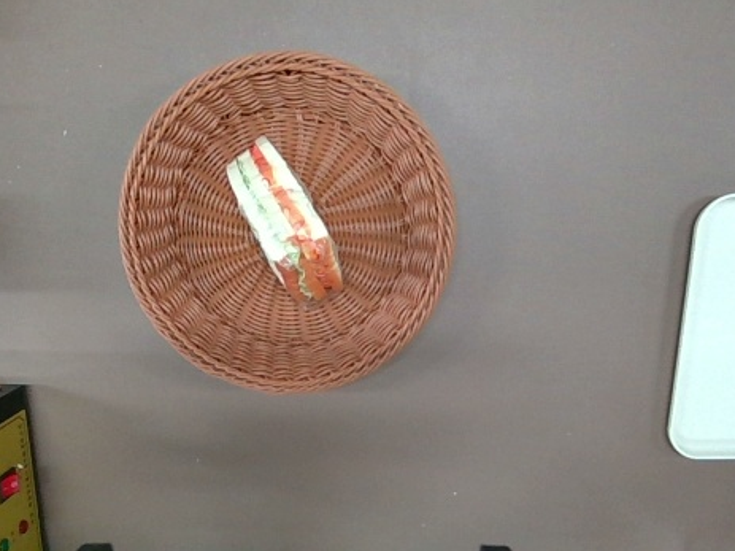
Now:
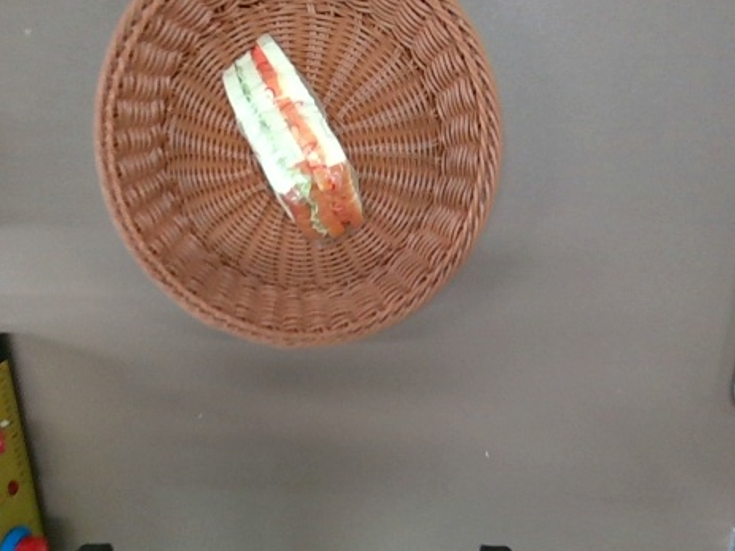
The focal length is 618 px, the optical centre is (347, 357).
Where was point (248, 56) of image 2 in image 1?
[247, 153]
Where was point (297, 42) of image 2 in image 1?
[288, 142]
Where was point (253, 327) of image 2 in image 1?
[248, 376]
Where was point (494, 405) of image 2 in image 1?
[460, 448]
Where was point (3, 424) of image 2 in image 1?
[19, 467]
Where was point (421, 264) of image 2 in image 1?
[392, 322]
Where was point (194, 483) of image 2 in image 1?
[189, 524]
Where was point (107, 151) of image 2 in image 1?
[128, 228]
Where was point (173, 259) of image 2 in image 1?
[180, 318]
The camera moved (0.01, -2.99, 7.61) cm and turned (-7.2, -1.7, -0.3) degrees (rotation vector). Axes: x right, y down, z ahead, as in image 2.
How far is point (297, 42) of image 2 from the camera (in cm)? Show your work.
Same point in image 1: (288, 142)
Lens distortion: small
Corrected for the turn = (288, 142) rotated by (7.2, 1.7, 0.3) degrees = (305, 51)
Parallax in y = 51 - 42 = 9 px, too small to triangulate
Depth ~ 45.6 cm
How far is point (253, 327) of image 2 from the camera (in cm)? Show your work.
Same point in image 1: (248, 376)
Lens distortion: small
Corrected for the turn = (248, 376) rotated by (7.2, 1.7, 0.3) degrees = (266, 298)
Parallax in y = 298 - 327 = -29 px
Pixels from centre = 298 - 357 = -59 px
Depth = (focal length * move down - pixels from centre * move ahead) / parallax = (618 * (-2.99) - (-59) * 7.61) / (-29) = (-1847.82 - (-448.99)) / (-29) = -1398.83 / (-29) = 48.2 cm
